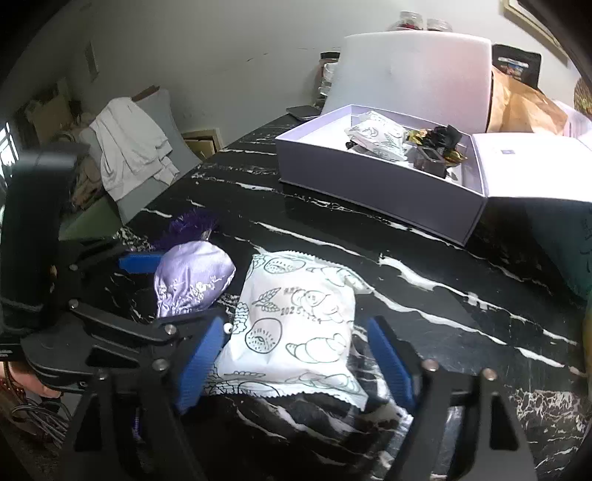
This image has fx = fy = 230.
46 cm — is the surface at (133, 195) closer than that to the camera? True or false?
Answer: False.
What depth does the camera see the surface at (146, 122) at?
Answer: 63.9 cm.
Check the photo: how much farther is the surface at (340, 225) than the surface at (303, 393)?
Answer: 8.8 cm.
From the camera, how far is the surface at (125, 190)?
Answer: 64.0 cm.
